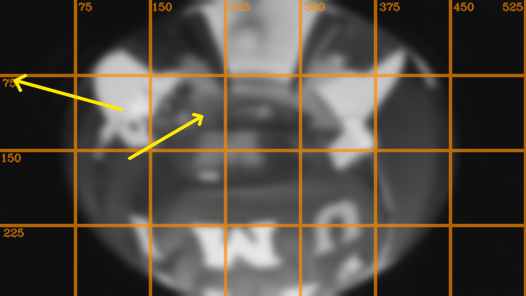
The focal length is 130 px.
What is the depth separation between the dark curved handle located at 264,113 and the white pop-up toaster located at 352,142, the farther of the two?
247 mm
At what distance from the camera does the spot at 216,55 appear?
79 mm
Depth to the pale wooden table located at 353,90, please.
323 mm
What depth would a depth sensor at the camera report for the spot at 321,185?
570 mm
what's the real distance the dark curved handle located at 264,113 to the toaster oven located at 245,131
37 mm
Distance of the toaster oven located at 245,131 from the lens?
173 mm
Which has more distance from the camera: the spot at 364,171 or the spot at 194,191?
The spot at 364,171
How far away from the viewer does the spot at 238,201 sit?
512 mm
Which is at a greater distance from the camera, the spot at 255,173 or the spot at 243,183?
The spot at 243,183
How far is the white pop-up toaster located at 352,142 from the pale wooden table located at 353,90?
229 mm
